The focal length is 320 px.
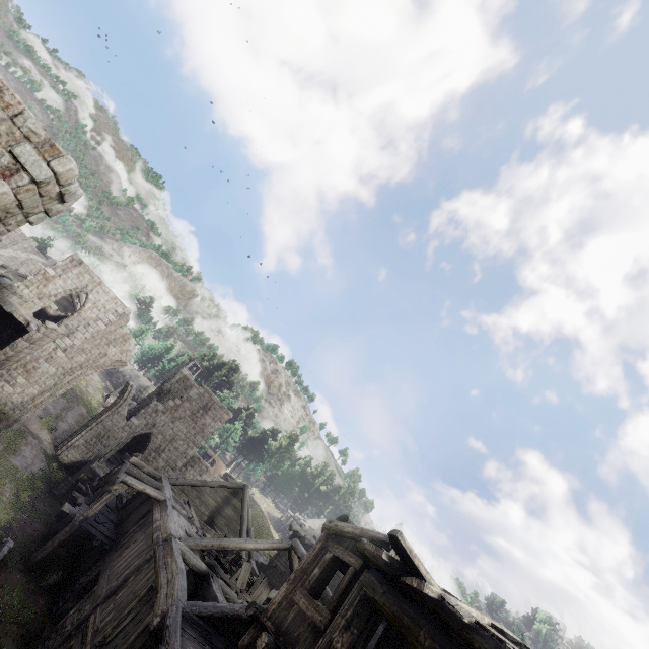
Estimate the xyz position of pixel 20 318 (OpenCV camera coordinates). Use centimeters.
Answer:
(-1888, -35, 2017)

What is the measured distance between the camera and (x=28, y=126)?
20.1 feet

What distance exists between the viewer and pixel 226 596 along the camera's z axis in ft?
45.9

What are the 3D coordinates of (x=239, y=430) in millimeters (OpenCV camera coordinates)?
(-19554, 24472, 74938)

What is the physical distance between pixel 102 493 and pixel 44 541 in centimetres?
307

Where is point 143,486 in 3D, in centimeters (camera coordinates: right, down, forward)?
(-959, 857, 1719)

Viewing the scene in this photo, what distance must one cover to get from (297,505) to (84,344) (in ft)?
230

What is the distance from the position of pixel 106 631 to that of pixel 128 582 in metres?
2.06

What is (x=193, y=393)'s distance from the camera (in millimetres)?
29828

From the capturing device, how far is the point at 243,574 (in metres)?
15.2

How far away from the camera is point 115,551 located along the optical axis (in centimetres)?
1562

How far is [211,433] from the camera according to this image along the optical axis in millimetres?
30359

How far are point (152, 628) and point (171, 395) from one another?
27.3 meters

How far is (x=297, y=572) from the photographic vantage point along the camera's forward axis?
8.43m

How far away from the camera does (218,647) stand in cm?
978

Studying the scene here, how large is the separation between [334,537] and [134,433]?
2465cm

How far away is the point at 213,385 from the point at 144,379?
54.2 feet

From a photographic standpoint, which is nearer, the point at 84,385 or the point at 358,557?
the point at 358,557

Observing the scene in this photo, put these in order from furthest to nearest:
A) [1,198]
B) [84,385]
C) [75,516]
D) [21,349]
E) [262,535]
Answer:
[84,385] > [262,535] > [21,349] > [75,516] > [1,198]

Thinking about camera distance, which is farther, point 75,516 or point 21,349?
point 21,349

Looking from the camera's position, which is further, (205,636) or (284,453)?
(284,453)

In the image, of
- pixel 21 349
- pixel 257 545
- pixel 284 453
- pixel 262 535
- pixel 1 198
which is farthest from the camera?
pixel 284 453

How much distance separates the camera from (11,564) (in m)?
14.2
